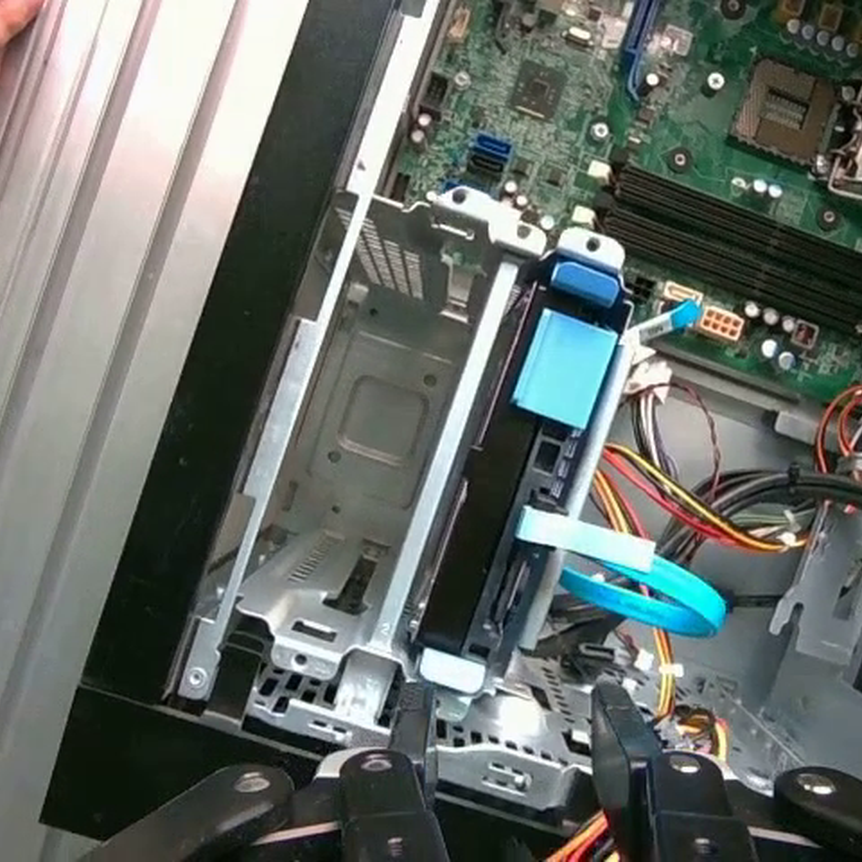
(1) Can you estimate how wide the processor chip @ [787, 108] actually is?
Solution: Approx. 40 millimeters.
(2) Estimate depth: the processor chip @ [787, 108].
Solution: Approx. 325 millimeters.
